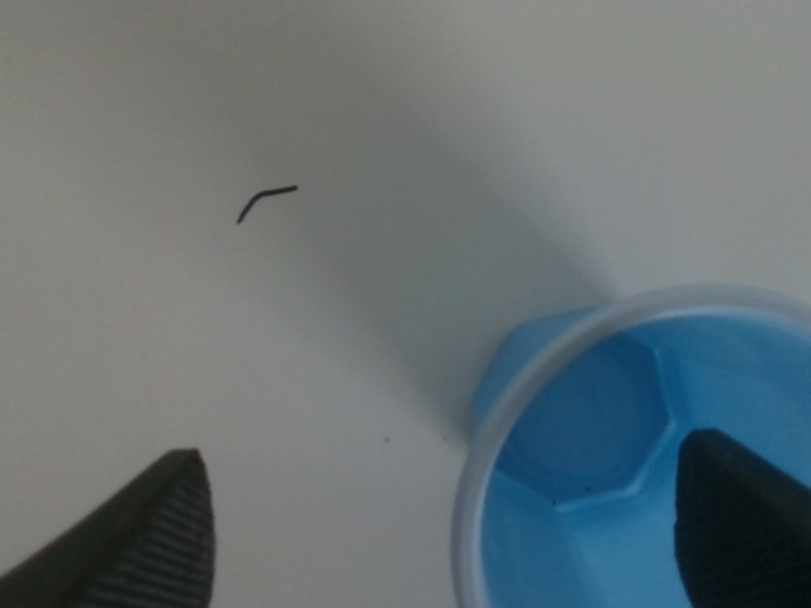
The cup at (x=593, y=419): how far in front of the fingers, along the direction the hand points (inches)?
~2.4 inches.
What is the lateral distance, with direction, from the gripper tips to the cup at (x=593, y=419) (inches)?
1.4 inches right.
